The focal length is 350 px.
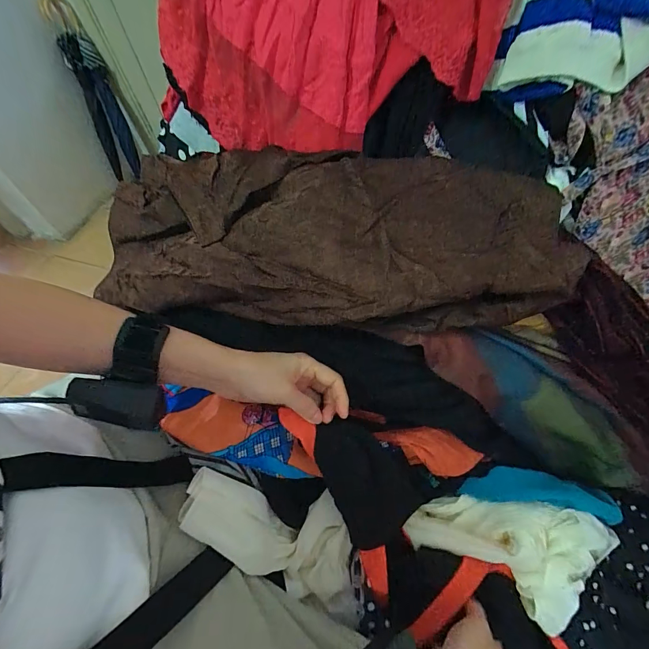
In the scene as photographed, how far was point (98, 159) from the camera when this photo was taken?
4.208ft

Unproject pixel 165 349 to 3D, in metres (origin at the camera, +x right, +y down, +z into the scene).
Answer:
(-0.136, 0.022, 0.303)

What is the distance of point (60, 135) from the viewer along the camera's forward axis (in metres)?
1.27

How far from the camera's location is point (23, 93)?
121.0 cm

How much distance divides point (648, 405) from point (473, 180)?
0.30m

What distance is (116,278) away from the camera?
42.9 centimetres

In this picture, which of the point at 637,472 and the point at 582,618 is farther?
the point at 637,472

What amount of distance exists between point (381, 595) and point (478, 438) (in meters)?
0.19

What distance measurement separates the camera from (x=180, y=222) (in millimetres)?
399

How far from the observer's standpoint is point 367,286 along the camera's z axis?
12.61 inches

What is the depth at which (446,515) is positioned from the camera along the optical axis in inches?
15.47

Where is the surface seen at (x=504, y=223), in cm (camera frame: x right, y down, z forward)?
(17.8, -10.0, 34.4)

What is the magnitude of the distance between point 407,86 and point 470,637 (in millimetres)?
540

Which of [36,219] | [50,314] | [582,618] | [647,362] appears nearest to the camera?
[50,314]

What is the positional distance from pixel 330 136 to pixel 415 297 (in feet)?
0.72

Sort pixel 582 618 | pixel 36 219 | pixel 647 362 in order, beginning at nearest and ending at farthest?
1. pixel 582 618
2. pixel 647 362
3. pixel 36 219

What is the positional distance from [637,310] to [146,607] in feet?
1.77

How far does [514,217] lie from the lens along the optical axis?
348mm

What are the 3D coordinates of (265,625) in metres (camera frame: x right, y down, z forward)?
(-0.053, 0.276, 0.313)

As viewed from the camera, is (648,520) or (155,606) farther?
(648,520)

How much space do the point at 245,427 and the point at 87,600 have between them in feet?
0.58

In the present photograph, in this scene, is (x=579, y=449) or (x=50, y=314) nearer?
(x=50, y=314)

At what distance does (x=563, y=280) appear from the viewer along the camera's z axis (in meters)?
0.32
